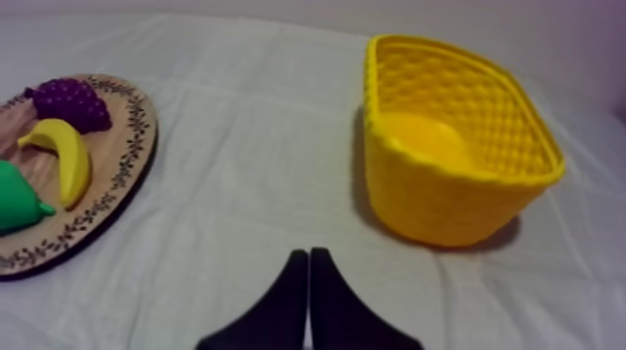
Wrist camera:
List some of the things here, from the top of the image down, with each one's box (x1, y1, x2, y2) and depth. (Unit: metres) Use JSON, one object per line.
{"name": "yellow basket", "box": [364, 35, 565, 247], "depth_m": 0.408}
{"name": "wooden plate", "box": [0, 74, 157, 280], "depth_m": 0.315}
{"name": "purple toy grapes", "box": [24, 78, 112, 134], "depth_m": 0.315}
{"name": "yellow toy banana", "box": [18, 119, 91, 209], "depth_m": 0.293}

